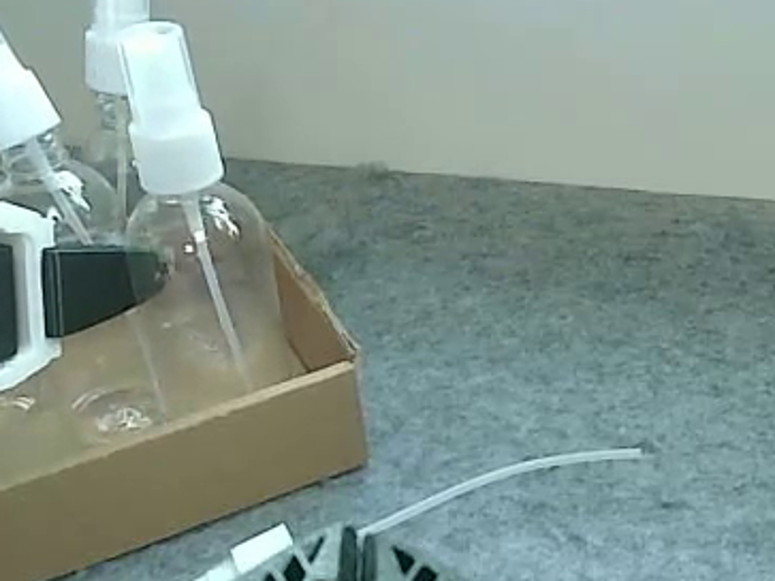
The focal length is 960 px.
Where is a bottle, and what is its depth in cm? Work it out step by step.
Location: (214, 334)
Endpoints: (128, 227), (246, 197)
Span in the image = √((246 − 128)² + (227 − 197)²) = 122 px
Physical span ≈ 3.6 cm
Depth = focal length × physical span ÷ span in the image = 960 × 3.6 ÷ 122 = 28.3 cm
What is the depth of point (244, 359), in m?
0.307
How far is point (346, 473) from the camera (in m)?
0.319
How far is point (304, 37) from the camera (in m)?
0.494
